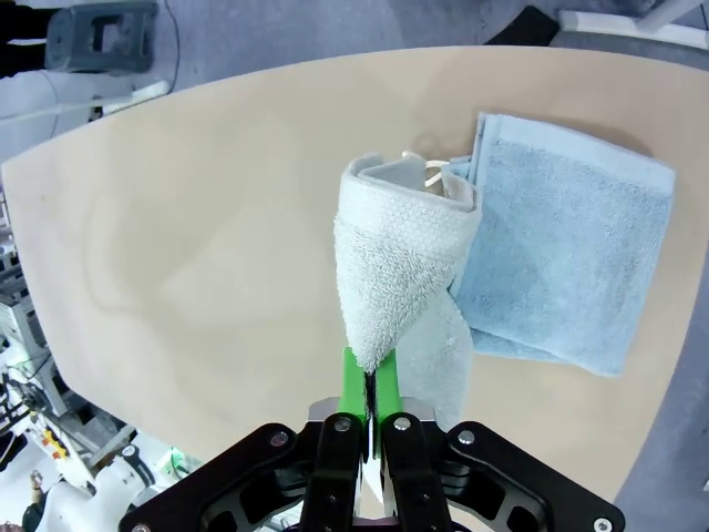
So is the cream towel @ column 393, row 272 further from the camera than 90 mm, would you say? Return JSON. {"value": true}
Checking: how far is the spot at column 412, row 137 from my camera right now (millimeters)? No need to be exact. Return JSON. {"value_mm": 316}
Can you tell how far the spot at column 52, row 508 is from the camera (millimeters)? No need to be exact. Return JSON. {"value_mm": 650}
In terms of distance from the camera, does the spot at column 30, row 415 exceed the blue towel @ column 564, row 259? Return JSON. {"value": true}
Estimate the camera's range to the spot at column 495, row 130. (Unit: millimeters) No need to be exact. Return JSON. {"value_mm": 275}
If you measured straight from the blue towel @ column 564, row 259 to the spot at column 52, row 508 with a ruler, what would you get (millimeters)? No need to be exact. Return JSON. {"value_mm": 1132}
